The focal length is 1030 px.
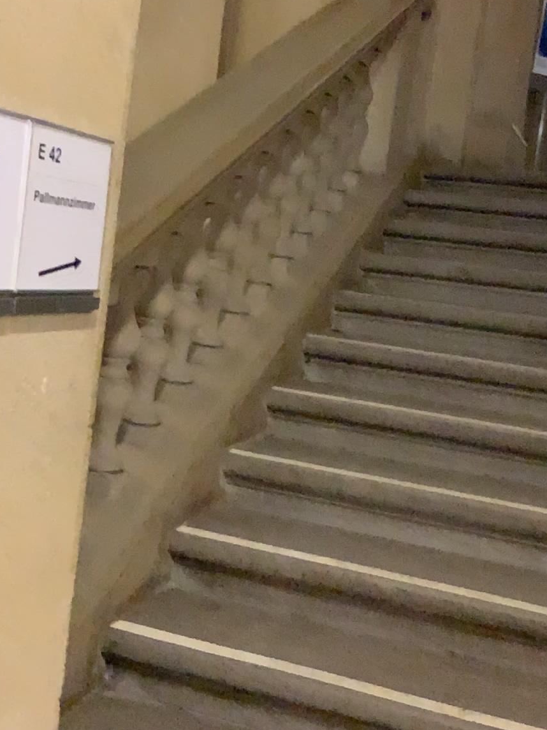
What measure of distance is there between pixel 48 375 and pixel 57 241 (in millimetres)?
185

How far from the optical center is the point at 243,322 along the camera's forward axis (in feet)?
11.2

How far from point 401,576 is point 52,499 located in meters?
1.33

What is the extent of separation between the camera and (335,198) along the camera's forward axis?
414 centimetres

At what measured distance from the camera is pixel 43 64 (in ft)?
4.09

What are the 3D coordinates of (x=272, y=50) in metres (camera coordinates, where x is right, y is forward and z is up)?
(0.00, 3.71, 1.16)

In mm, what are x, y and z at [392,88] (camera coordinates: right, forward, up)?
(567, 4826, 1321)

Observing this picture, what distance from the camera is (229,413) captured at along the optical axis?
3.11 metres

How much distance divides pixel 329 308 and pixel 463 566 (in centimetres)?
147

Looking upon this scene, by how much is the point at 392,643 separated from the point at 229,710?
42cm

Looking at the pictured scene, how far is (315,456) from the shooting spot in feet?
10.1

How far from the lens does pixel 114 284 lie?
2.60 metres

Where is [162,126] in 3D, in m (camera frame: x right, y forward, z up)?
(-0.32, 2.94, 0.69)

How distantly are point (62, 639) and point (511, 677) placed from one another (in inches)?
48.7

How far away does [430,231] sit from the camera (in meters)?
4.45

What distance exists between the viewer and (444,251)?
4.26 meters

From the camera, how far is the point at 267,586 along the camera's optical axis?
2678 mm
